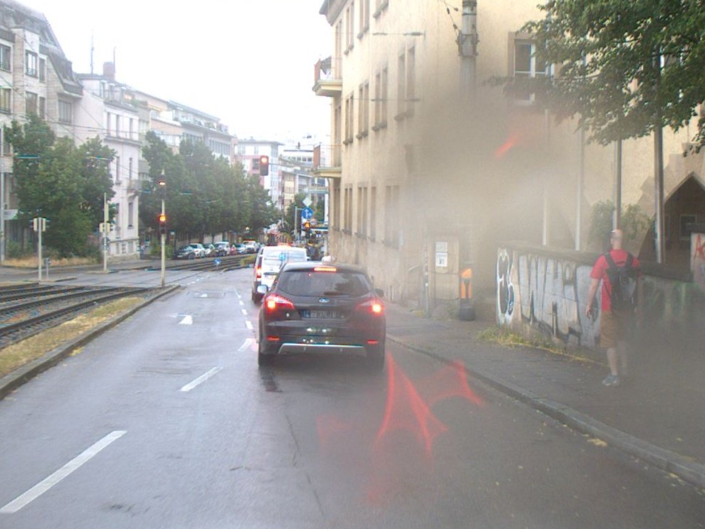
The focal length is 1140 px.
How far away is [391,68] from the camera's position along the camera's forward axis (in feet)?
124

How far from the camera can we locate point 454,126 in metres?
30.9

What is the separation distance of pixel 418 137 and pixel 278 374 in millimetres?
16848

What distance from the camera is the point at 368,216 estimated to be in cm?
4312

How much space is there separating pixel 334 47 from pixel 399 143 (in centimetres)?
2321

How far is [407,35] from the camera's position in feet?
113

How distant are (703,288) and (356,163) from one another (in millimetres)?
35127

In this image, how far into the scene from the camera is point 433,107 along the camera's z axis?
30841 mm

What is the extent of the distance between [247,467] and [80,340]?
12406 millimetres

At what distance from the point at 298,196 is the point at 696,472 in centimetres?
5117

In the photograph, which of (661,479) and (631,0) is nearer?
(661,479)

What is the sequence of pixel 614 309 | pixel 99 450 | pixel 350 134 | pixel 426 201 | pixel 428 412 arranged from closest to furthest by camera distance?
1. pixel 99 450
2. pixel 428 412
3. pixel 614 309
4. pixel 426 201
5. pixel 350 134

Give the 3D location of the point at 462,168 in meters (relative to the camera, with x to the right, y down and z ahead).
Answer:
(2.92, -2.42, 30.12)

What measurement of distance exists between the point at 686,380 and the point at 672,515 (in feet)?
20.4

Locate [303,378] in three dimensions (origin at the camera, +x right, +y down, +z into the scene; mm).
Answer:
(-669, 1477, 15626)

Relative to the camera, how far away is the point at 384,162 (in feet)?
128

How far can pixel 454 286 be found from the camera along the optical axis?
29.0 m

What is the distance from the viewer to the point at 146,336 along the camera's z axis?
904 inches

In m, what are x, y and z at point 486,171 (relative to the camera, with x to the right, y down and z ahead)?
(3.64, -2.41, 31.08)

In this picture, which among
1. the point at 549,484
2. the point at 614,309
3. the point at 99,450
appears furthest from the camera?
the point at 614,309

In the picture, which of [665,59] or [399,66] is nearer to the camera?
[665,59]

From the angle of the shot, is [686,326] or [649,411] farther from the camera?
[686,326]

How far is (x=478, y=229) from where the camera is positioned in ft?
97.7
